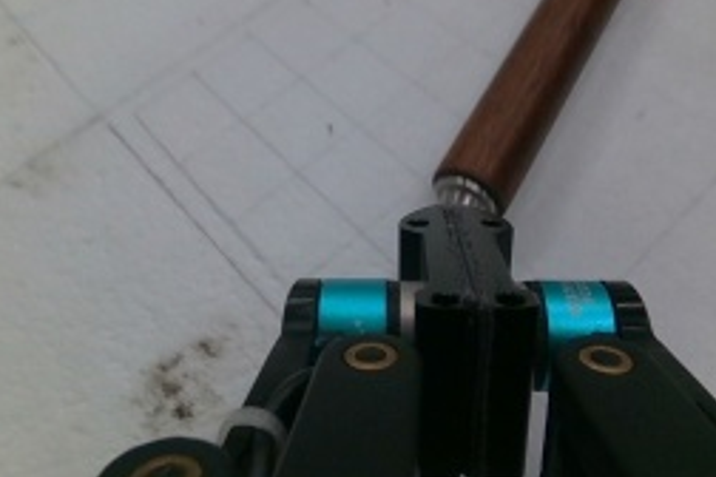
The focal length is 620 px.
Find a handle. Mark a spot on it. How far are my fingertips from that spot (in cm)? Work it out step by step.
Where the fingertips would meet: pixel (442, 271), depth ≈ 11.4 cm
Handle: pixel (549, 52), depth ≈ 14.5 cm
Ahead = object depth - fingertip depth = 14.5 - 11.4 = 3.1 cm
Right of the fingertips ≈ 2.8 cm
Down from the fingertips ≈ -4.9 cm
Total distance = √(ahead² + right² + down²) = √(3.1² + 2.8² + (-4.9)²) = 6.4 cm
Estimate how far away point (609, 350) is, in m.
0.072
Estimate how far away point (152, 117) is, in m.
0.162
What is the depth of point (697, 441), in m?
0.057
